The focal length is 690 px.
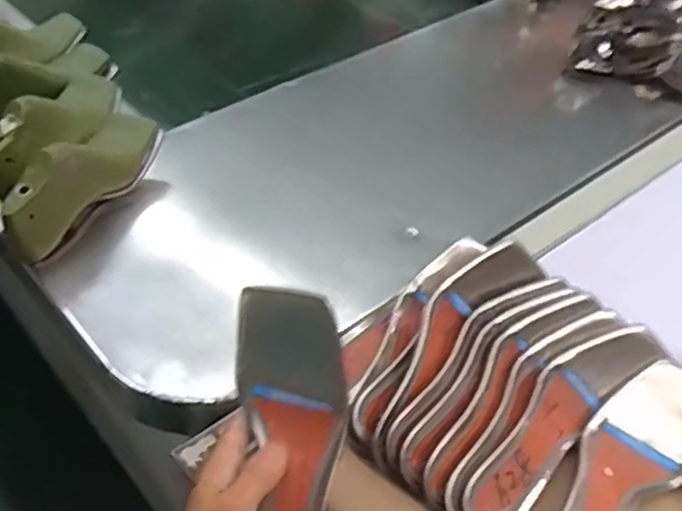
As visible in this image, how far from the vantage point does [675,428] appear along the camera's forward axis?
0.580m

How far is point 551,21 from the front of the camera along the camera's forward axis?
1.245 meters

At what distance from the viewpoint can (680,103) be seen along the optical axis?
1.026m

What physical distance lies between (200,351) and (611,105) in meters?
0.734

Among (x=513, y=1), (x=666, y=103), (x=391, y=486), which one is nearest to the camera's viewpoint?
(x=391, y=486)

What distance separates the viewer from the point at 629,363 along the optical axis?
597 millimetres

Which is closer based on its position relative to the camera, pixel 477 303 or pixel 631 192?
pixel 477 303

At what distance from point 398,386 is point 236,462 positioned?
0.159 meters

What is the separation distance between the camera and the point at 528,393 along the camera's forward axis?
22.60 inches

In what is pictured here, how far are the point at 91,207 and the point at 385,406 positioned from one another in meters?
0.400

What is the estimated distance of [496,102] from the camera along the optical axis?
4.182 ft

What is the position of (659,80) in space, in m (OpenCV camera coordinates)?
(0.433, -0.240, 1.020)

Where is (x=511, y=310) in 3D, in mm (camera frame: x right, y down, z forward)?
(142, 48, 606)

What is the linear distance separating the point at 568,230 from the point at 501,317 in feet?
0.774

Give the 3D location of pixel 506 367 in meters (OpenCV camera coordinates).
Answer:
(0.133, 0.092, 0.583)

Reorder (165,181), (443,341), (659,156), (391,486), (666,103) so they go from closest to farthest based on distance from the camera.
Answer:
(391,486)
(443,341)
(165,181)
(659,156)
(666,103)

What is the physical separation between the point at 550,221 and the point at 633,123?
34.1 cm

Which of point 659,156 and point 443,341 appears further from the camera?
point 659,156

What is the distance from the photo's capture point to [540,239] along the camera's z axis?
0.772 m

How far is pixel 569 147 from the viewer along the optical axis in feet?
3.579

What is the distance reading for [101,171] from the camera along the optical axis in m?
0.727

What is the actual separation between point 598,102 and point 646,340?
0.551 metres

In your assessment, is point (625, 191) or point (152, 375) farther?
point (625, 191)
